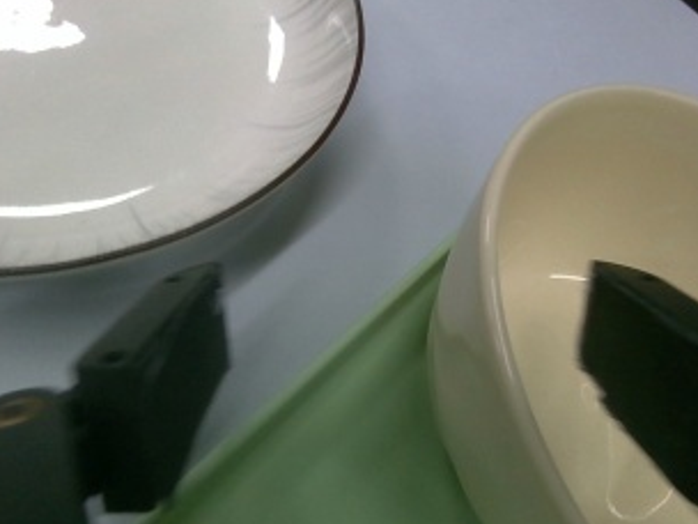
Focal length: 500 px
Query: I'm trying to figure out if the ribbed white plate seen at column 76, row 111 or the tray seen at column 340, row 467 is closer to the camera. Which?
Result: The tray.
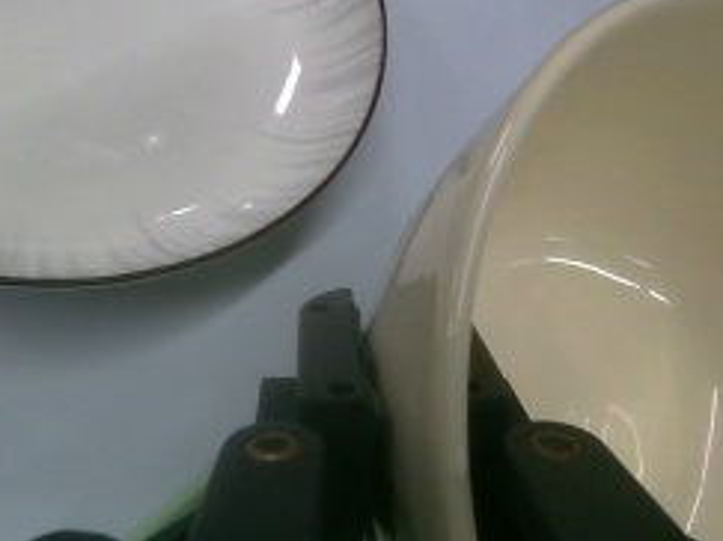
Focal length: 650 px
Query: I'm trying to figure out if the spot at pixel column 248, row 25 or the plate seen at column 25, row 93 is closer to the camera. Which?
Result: The plate seen at column 25, row 93.
